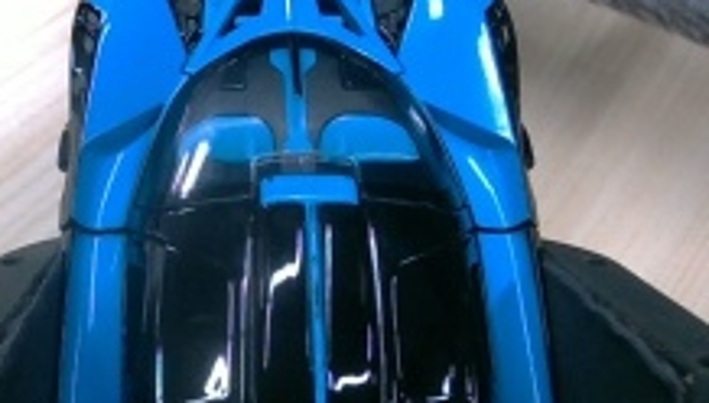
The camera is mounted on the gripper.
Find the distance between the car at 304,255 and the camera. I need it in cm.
Approximately 7.2 centimetres.

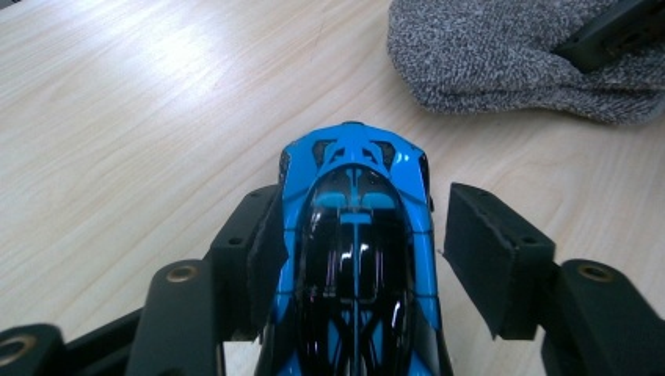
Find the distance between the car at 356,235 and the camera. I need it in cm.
Approximately 12.3 centimetres.

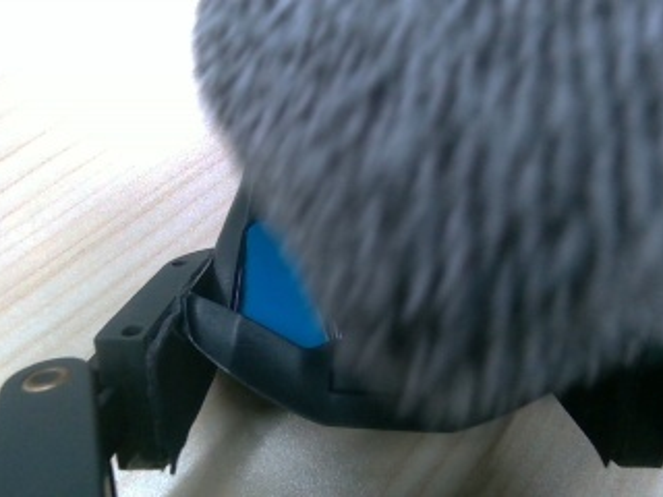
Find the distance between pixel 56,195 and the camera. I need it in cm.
Approximately 12.8 centimetres.

